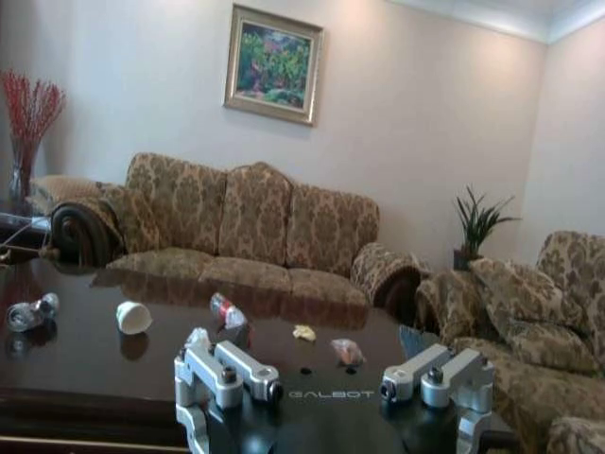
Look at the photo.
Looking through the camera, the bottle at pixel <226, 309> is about 1.08 m away.
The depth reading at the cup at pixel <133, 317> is 0.91 m.
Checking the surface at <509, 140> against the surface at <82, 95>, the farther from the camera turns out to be the surface at <509, 140>.
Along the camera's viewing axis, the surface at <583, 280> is 1.62 m out.
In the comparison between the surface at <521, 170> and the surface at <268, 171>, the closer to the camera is the surface at <268, 171>.
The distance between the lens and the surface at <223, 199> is 2.52 m.
